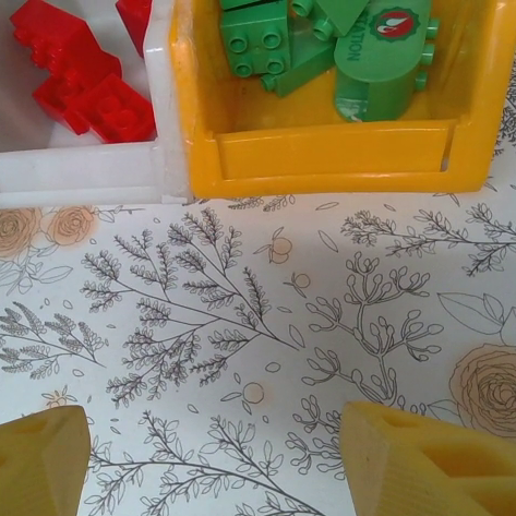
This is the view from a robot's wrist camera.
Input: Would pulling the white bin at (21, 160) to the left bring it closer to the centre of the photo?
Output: no
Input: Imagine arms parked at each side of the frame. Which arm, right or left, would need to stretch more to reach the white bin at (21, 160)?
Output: right
